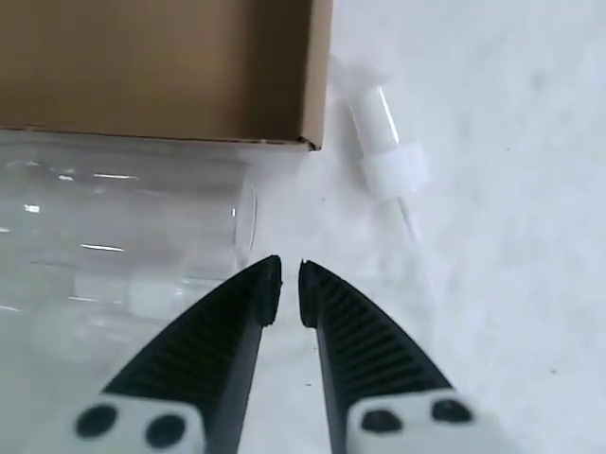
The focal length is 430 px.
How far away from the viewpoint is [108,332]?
18.2 cm

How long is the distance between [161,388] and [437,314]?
13.1 centimetres

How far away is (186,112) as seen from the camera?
174mm

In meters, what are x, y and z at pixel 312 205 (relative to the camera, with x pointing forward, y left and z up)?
(0.178, -0.001, 0.009)

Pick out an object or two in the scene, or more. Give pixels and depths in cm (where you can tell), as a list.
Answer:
- box (190,66): 17.4 cm
- clear bottle (124,222)

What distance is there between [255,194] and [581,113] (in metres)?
0.137

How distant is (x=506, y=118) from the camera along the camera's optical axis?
6.85 inches

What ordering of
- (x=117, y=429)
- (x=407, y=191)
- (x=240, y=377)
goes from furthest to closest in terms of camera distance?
(x=407, y=191), (x=240, y=377), (x=117, y=429)

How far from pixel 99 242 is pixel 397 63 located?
0.144m

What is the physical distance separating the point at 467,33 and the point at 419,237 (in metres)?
0.084

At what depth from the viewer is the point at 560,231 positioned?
181 millimetres

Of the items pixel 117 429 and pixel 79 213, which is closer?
pixel 117 429

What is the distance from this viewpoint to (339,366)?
9.5 centimetres

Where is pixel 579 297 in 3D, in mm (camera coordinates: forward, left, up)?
(183, -115, -30)

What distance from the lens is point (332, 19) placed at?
17.3 cm

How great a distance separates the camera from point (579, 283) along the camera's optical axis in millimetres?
183

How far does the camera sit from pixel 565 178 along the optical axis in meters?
0.177

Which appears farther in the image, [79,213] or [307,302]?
[79,213]
